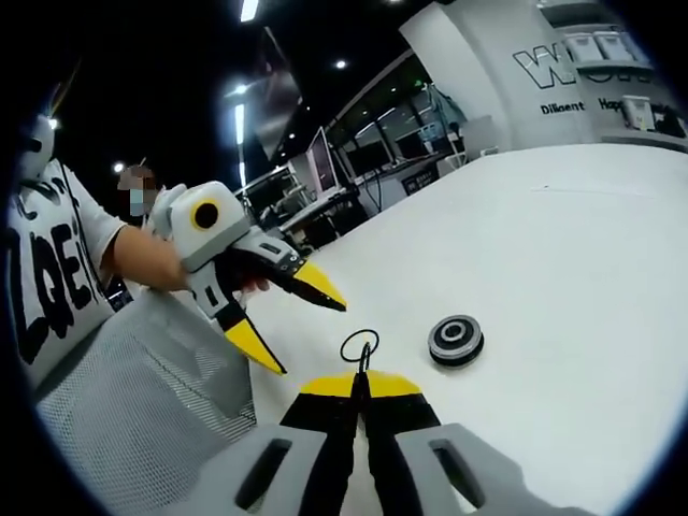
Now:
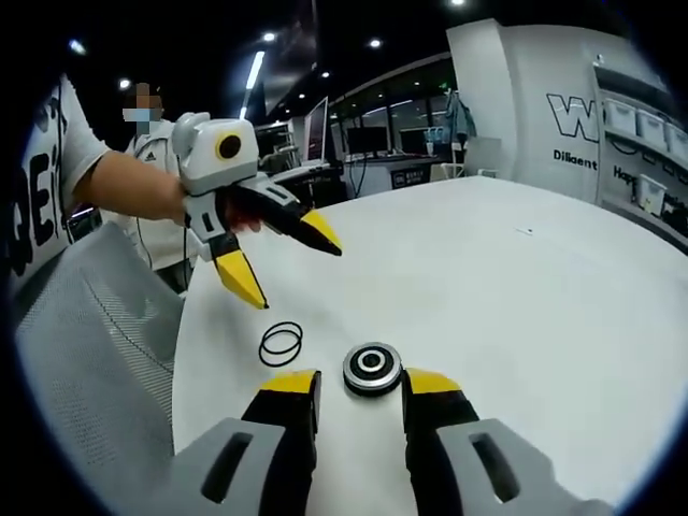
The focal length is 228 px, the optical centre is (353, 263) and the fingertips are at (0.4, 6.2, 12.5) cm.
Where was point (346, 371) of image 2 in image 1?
[432, 345]
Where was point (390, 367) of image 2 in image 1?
[471, 334]
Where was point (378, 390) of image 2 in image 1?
[463, 357]
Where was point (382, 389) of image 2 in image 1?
[466, 356]
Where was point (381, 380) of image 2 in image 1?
[464, 346]
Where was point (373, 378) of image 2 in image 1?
[456, 347]
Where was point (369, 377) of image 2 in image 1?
[452, 347]
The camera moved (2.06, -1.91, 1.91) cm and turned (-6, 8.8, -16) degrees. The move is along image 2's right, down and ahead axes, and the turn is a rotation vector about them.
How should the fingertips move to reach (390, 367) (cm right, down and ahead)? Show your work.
Match in image 1: (471, 334)
Lens distortion: too large to triangulate
Depth by eye: about 14.7 cm
Right of the camera: about 2.6 cm
Down from the camera: about 7.3 cm
Offset = (right, down, depth) - fingertips = (2.6, 7.3, 14.7) - (0.4, 6.2, 12.5) = (2.2, 1.1, 2.2) cm
Would closing now pinch that exact spot? no
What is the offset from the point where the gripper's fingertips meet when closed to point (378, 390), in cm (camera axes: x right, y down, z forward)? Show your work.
Match in image 1: (463, 357)
Lens distortion: large, but it has little effect on this depth
With the camera's turn undone = (463, 357) rotated by (6, -8.8, 16) degrees = (396, 346)
Parallax in y = 346 - 390 = -44 px
Pixels from centre = 346 - 263 = 83 px
Depth = (focal length * move down - pixels from centre * move ahead) / parallax = (228 * (-1.91) - 83 * 1.91) / (-44) = (-435.48 - 158.53) / (-44) = -594.01 / (-44) = 13.5 cm
Right of the camera: about 1.7 cm
Down from the camera: about 8.5 cm
Offset = (right, down, depth) - fingertips = (1.7, 8.5, 13.5) - (0.4, 6.2, 12.5) = (1.3, 2.3, 1.0) cm
Would closing now pinch that exact spot? no
